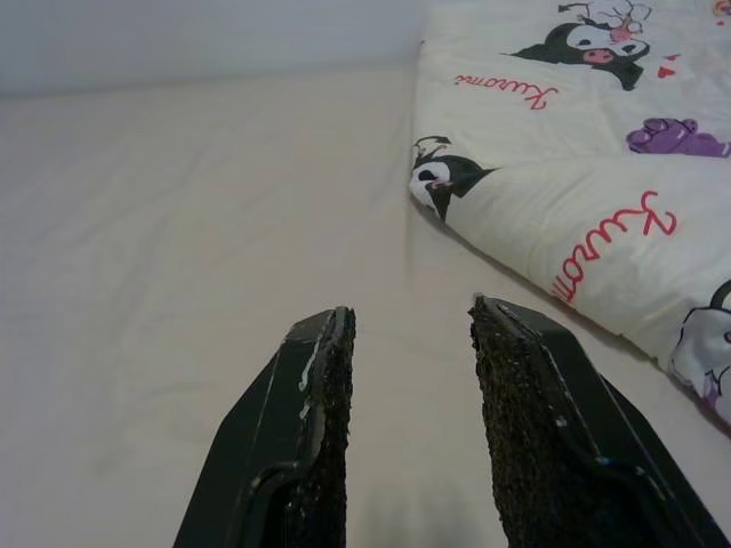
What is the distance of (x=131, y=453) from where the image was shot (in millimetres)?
376

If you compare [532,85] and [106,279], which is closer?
[106,279]

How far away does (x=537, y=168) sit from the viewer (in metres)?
0.422

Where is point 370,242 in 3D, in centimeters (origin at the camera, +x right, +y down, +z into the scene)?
(0.2, -3.5, 51.1)

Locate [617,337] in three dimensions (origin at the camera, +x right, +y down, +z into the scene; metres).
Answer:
(0.211, 0.053, 0.391)

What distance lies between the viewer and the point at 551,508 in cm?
6.7

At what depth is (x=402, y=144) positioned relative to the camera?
64.2cm

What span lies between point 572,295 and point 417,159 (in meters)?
0.261

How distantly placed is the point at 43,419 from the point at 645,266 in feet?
1.689

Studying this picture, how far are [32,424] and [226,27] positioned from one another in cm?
74.2

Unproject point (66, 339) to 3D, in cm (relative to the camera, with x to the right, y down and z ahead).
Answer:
(-30.6, 6.6, 46.7)

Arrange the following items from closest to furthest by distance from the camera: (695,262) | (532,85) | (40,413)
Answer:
(695,262) < (40,413) < (532,85)

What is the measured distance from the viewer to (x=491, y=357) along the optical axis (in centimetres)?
9.4

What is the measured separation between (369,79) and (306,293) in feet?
1.689

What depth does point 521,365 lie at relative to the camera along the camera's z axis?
0.076m

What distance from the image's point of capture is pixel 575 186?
399 mm

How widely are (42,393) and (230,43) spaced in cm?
70.6

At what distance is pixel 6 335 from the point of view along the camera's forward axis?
1.582 ft

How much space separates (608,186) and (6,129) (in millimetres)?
1013

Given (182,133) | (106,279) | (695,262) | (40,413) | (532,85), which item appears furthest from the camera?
(182,133)

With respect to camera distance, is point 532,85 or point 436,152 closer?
point 436,152

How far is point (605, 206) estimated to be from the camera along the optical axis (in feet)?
1.245
